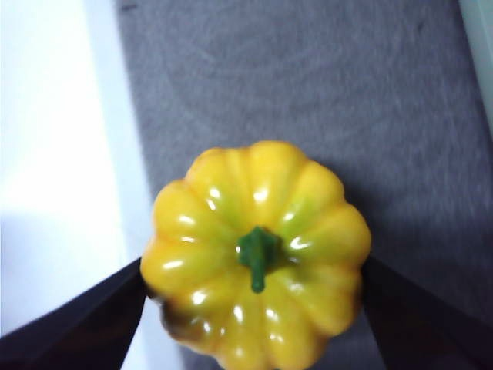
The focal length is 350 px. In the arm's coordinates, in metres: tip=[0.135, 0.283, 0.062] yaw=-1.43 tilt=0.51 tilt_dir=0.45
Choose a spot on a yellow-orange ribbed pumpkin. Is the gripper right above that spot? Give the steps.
Yellow-orange ribbed pumpkin: at (254, 255)
Where the gripper would land: (255, 267)
Offset right in the picture ≈ 0.004 m
Offset up in the picture ≈ 0.007 m
Picture right, in the arm's axes = (cos(yaw), sin(yaw)) = (cos(-1.43), sin(-1.43)) = (0.140, -0.990)
Picture up, in the arm's axes = (-sin(yaw), cos(yaw)) = (0.990, 0.140)
Move = offset right · picture right + offset up · picture up = 0.004 · (0.140, -0.990) + 0.007 · (0.990, 0.140) = (0.007, -0.003) m
Goal = tip + move = (0.135, 0.283) + (0.007, -0.003) = (0.142, 0.280) m
Length of the move = √(0.007² + (-0.003)²) = 0.008 m
Lined up (within 0.02 m)? 0.008 < 0.02, so yes
